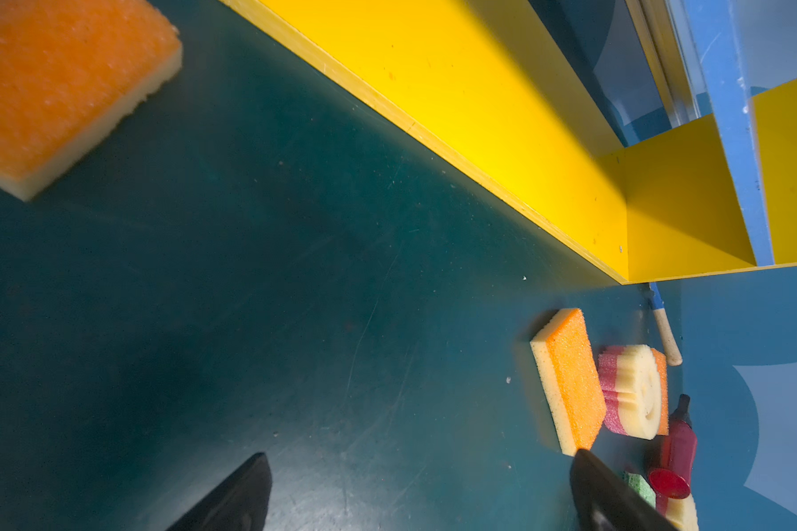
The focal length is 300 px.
> If someone accidentally deleted half the image and the green sponge at (638, 478) survived, which half went, right or left?
Left
> To tow the orange sponge at (561, 346) closer to the centre of the photo, which side of it should the rope be tied to, right or left?
Left
